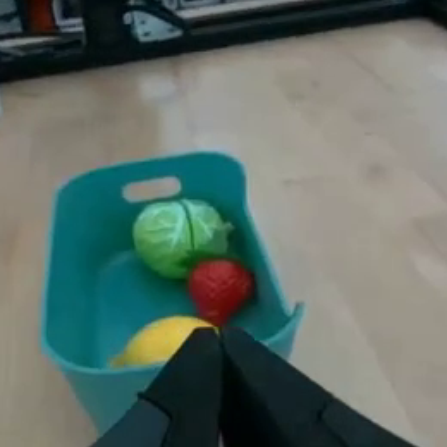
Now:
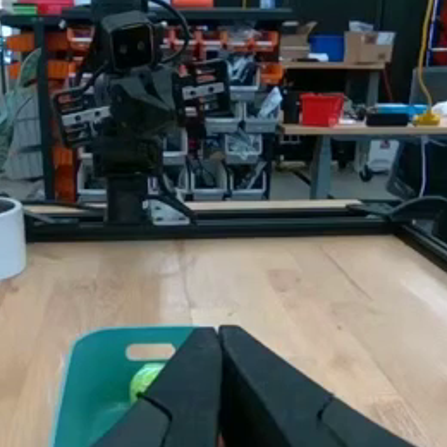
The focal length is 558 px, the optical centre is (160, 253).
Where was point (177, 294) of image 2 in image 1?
[178, 119]
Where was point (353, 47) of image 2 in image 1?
out of view
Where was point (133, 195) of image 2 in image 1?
[112, 8]
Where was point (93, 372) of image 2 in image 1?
[88, 221]
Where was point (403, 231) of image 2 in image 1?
[433, 10]
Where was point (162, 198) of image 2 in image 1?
[146, 8]
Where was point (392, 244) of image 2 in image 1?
[422, 28]
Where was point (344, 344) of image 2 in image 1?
[377, 152]
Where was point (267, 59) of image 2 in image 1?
out of view
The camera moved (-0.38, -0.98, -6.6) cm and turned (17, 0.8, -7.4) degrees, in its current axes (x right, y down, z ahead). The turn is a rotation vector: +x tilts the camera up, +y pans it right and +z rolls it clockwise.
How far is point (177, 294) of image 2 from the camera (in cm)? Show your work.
Match in image 1: (178, 119)
Lens distortion: small
With the camera's turn undone = (178, 119) rotated by (-17, -0.8, 7.4) degrees = (176, 289)
Shift in y = 289 - 294 = -5 px, too small to triangulate
Depth ~ 58.4 cm
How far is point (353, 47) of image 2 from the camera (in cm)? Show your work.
Match in image 1: out of view, so can't triangulate
Depth ~ 347.2 cm
